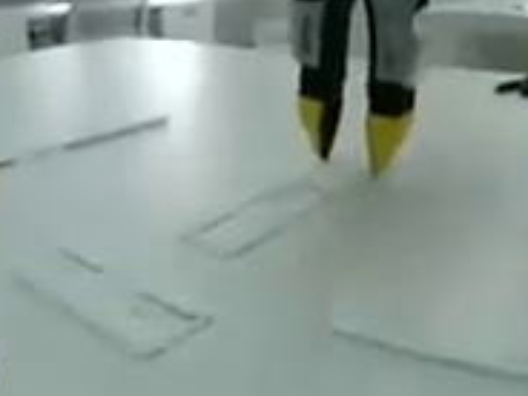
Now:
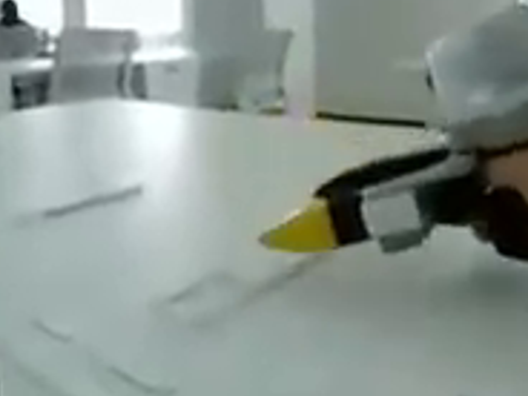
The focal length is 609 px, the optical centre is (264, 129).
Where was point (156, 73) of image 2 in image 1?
[173, 15]
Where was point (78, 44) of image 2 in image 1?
out of view
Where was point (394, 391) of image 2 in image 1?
[436, 318]
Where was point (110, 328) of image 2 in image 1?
[141, 256]
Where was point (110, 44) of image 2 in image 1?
out of view
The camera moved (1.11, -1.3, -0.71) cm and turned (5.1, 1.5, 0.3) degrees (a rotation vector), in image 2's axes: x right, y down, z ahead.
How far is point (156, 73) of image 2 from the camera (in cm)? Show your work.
Same point in image 1: (173, 15)
Lens distortion: small
With the camera's turn undone = (173, 15) rotated by (-5.1, -1.5, -0.3) degrees = (157, 70)
Shift in y = 70 - 73 = -3 px, too small to triangulate
Depth ≈ 346.5 cm
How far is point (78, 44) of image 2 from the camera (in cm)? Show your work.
Same point in image 1: out of view, so can't triangulate
Depth ≈ 296.9 cm
